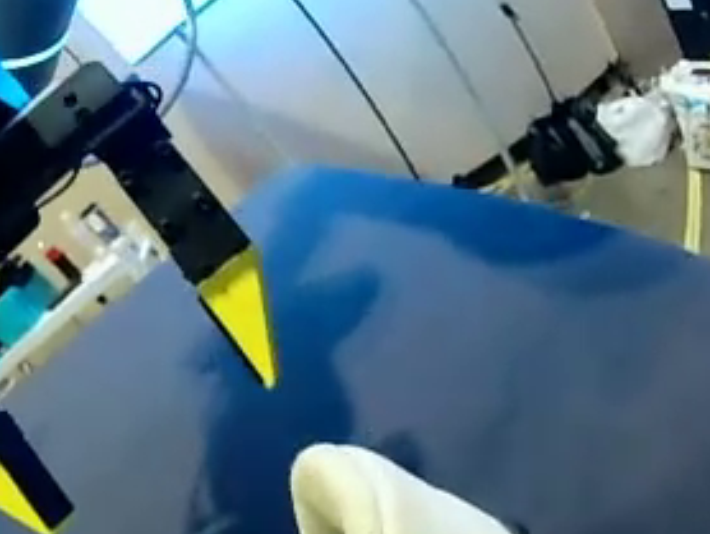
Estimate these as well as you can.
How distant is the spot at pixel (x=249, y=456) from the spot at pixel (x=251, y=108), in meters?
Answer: 1.899 m
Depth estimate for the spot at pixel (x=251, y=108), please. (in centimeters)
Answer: 203.6 cm
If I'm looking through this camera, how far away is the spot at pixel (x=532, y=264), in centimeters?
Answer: 33.8 cm
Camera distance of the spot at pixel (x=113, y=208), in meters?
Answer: 1.922 m
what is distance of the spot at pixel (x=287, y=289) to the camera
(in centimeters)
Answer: 50.2 cm
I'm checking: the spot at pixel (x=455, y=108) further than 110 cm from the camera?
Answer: yes
